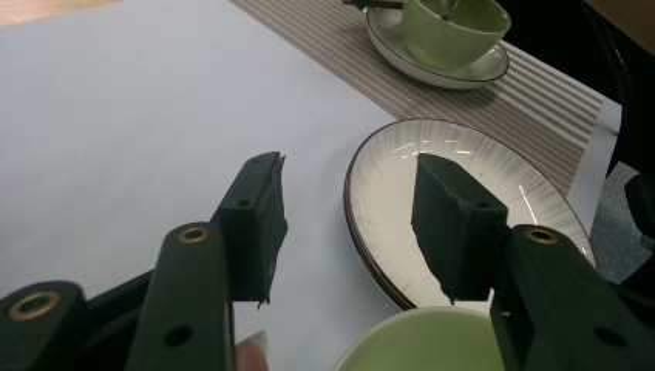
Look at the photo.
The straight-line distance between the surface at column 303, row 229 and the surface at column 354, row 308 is 2.5 inches.
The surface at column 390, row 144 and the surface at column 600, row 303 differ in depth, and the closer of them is the surface at column 600, row 303.
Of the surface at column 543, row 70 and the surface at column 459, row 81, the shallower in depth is the surface at column 459, row 81.
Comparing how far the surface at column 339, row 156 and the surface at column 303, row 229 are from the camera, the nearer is the surface at column 303, row 229.
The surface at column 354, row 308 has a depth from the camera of 8.3 inches.
